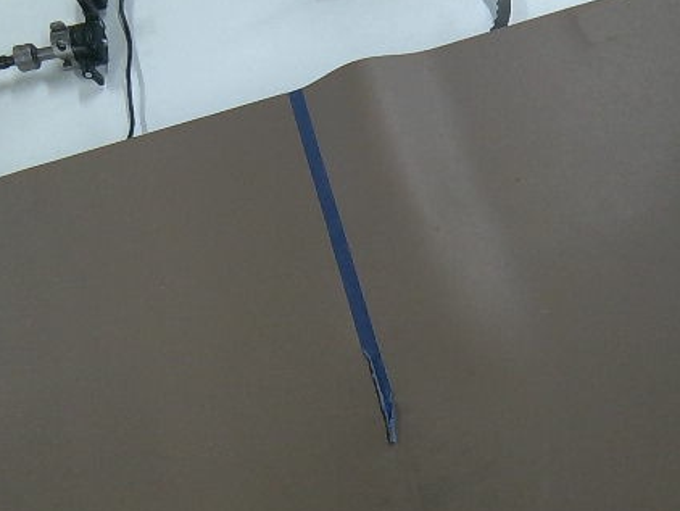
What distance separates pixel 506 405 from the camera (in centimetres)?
42.3

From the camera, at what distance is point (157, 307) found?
0.481 metres

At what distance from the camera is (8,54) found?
2.259ft

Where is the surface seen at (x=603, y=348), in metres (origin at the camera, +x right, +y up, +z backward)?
(0.153, -0.054, -0.427)

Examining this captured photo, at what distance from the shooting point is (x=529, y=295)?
0.447m

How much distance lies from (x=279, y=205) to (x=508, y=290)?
158 millimetres

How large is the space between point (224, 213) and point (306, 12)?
0.255 metres

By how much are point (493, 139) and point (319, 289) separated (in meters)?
0.151

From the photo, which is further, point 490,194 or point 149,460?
point 490,194

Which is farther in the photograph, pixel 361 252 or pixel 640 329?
pixel 361 252

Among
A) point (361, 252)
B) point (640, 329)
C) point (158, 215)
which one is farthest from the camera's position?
point (158, 215)

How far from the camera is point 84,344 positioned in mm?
478

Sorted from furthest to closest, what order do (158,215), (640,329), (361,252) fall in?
(158,215) → (361,252) → (640,329)

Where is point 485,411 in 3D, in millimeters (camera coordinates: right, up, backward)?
(84, -90, -423)

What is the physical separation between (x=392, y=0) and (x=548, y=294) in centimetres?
33.5

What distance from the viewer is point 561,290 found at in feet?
1.461

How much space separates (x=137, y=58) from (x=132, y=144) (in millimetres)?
173

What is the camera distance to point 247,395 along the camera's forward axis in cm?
44.8

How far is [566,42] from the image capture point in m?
0.514

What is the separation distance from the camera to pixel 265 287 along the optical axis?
475 mm

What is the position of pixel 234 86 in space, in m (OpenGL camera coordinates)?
(-0.089, 0.142, -0.650)

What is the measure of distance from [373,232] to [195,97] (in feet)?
0.829

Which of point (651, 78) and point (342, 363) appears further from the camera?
point (651, 78)
